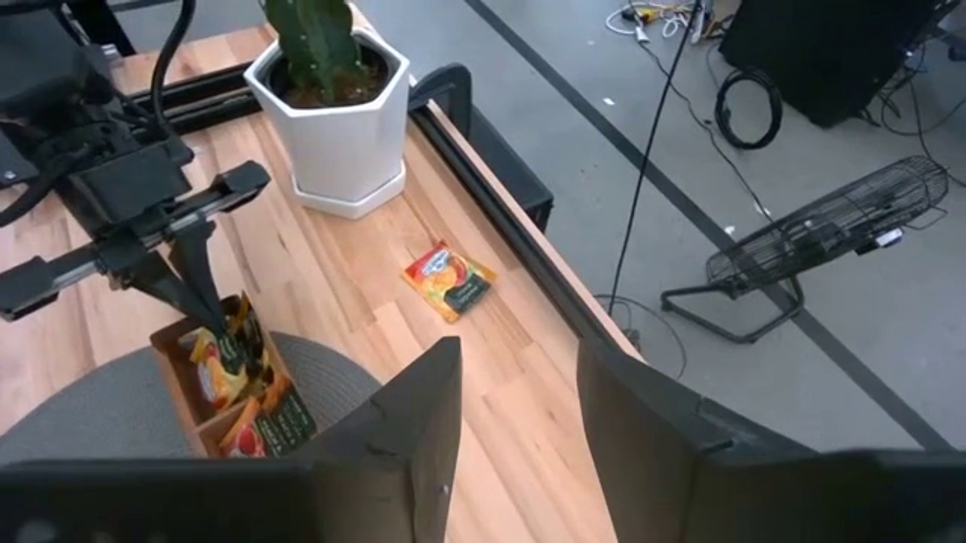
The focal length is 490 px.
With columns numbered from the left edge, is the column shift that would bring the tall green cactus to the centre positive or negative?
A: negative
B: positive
B
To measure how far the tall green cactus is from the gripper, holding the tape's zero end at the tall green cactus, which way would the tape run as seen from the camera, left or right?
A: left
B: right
B
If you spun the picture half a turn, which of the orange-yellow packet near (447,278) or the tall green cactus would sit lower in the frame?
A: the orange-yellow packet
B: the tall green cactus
B
